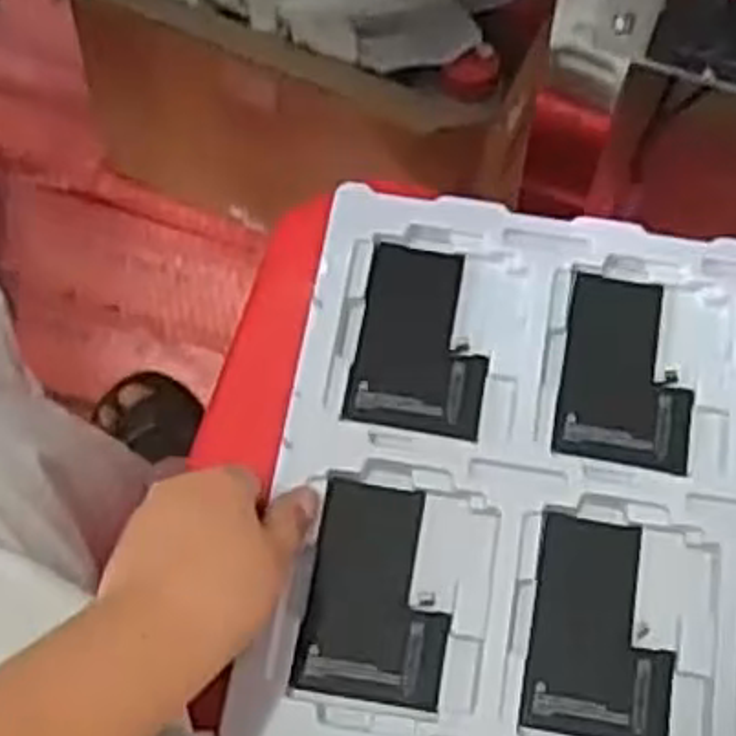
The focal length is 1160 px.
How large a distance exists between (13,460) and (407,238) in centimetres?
21.4

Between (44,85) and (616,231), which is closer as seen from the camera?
(616,231)

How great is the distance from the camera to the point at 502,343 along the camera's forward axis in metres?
0.557

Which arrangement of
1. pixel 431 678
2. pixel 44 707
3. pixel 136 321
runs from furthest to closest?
1. pixel 136 321
2. pixel 431 678
3. pixel 44 707

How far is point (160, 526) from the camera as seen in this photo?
17.65 inches

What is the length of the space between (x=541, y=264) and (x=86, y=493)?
9.73 inches

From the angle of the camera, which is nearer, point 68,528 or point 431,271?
point 68,528

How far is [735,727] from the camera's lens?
48.5cm

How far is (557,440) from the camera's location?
0.536m

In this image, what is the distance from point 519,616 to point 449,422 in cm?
9.5

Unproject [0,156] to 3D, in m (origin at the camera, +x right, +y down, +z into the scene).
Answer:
(-0.355, -0.205, 1.132)

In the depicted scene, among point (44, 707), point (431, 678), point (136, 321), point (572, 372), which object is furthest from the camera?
point (136, 321)

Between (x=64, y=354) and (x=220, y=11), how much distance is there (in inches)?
14.14

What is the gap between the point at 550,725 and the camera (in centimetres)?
49.4

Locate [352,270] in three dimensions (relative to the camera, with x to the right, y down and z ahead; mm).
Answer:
(-7, -49, 573)

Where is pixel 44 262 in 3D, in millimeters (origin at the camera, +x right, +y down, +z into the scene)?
(-306, -100, 1108)

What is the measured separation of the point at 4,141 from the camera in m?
1.138

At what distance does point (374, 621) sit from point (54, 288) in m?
0.687

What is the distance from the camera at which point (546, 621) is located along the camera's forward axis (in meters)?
0.513

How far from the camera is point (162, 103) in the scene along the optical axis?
3.275 feet

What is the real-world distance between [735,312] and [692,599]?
0.468ft

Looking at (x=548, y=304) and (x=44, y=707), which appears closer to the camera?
(x=44, y=707)

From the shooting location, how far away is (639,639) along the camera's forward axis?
509 millimetres
